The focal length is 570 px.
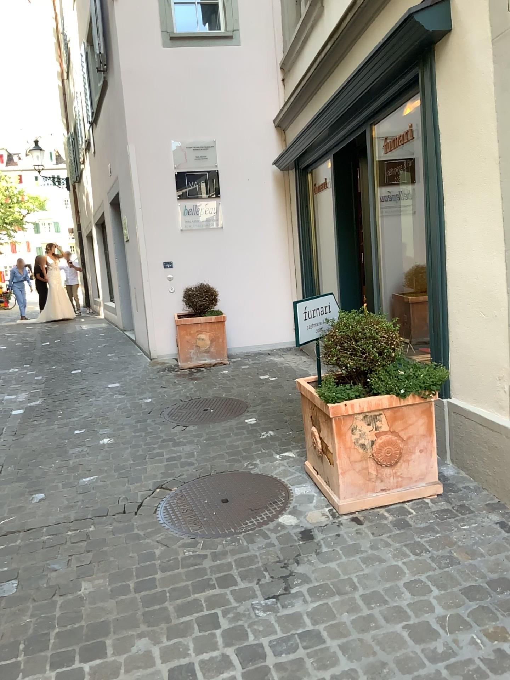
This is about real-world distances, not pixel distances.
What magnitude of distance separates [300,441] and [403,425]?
110cm

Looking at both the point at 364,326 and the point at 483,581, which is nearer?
the point at 483,581

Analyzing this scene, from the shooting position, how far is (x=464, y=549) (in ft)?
7.81

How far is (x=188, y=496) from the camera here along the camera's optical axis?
3115 millimetres

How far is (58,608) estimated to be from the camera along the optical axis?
227cm

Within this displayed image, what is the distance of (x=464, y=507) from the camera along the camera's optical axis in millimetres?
2719

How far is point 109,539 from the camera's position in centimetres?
274

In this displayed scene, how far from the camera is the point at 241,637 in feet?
6.58

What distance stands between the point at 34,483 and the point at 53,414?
1.44m

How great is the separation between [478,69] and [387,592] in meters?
2.27

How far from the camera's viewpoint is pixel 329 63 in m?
4.64

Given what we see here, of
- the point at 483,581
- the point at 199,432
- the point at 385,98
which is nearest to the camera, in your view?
the point at 483,581

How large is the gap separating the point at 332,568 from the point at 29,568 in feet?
4.45

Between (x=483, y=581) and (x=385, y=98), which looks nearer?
(x=483, y=581)

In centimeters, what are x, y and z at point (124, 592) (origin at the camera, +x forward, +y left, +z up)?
(232, 54, -104)

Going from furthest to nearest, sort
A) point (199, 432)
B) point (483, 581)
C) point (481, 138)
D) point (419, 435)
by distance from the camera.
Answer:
point (199, 432), point (419, 435), point (481, 138), point (483, 581)

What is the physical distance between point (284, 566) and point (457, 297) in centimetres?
162

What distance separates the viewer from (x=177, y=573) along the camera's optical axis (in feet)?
7.93

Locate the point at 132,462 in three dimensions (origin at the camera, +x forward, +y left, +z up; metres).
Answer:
(3.64, 0.79, -0.80)

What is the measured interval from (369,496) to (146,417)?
88.8 inches

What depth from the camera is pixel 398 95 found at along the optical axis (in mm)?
3359

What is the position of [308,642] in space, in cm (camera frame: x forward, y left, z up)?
(195, -18, -105)
